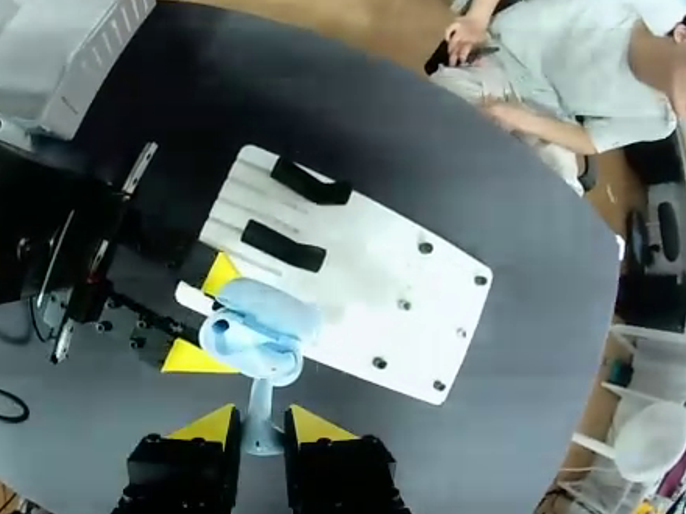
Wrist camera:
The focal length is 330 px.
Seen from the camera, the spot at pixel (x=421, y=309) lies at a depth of 12.8 inches.
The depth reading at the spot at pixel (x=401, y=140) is 13.4 inches.
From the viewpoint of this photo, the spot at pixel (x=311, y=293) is 11.5 inches away.
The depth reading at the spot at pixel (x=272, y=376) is 5.4 inches.
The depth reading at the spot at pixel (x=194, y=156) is 10.9 inches.
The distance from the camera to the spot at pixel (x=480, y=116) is 15.0 inches.
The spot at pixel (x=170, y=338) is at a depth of 5.3 inches.
